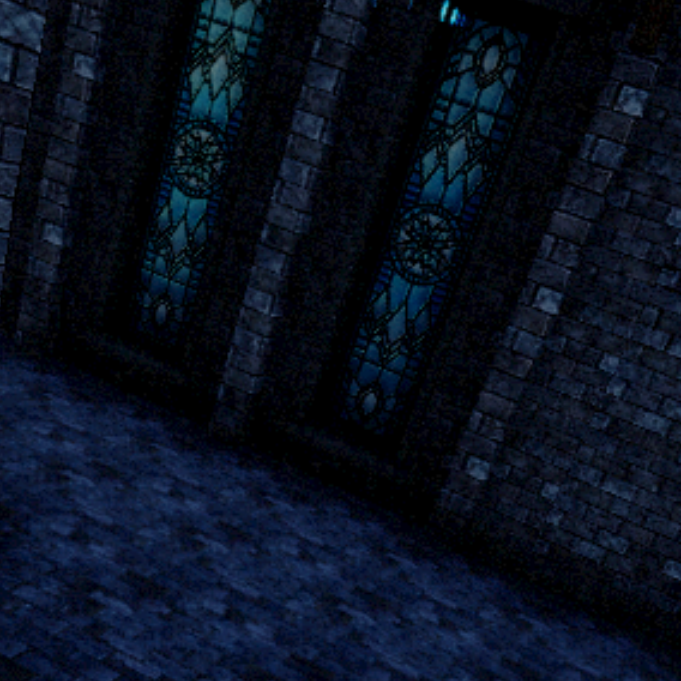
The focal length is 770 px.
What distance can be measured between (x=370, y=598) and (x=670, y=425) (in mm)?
3625

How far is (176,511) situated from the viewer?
287 inches

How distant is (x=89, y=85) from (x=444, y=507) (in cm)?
642

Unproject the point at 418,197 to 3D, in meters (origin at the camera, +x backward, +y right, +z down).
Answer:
(-9.10, 0.89, -1.50)

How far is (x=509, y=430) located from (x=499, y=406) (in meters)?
0.30

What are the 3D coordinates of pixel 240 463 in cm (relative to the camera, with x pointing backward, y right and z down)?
(-907, -118, 150)

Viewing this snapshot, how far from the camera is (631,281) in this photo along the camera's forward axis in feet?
26.0

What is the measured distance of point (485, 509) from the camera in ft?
27.9

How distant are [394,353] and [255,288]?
5.85 feet

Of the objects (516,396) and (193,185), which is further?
(193,185)

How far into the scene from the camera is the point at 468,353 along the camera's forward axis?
28.6 feet

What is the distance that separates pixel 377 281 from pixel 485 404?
1.98 metres

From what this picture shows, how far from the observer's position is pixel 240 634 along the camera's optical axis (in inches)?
220

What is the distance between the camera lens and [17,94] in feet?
16.0

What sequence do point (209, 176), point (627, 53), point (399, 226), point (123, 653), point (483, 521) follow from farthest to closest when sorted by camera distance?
point (209, 176)
point (399, 226)
point (483, 521)
point (627, 53)
point (123, 653)

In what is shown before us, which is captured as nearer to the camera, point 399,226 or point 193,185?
point 399,226

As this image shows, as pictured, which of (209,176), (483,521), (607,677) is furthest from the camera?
(209,176)

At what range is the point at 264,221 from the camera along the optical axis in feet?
30.3

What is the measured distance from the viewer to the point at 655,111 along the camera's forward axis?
7.82m

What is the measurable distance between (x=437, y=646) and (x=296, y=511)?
8.02ft

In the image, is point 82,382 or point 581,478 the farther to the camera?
point 82,382

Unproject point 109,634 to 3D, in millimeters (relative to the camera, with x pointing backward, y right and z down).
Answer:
(-5108, -1619, 2050)

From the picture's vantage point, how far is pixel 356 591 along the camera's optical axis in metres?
6.85
